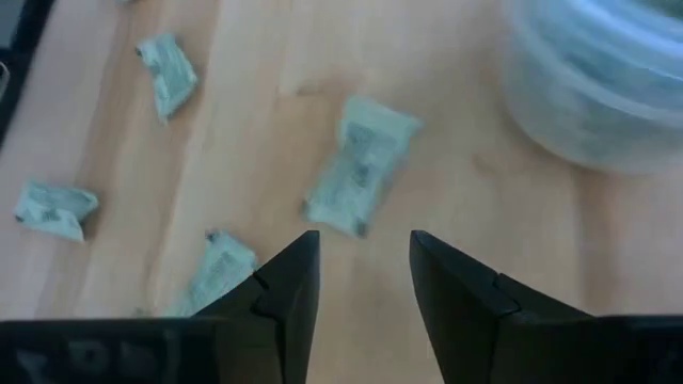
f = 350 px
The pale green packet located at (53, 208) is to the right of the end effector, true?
no

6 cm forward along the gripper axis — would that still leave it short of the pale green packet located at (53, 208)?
yes

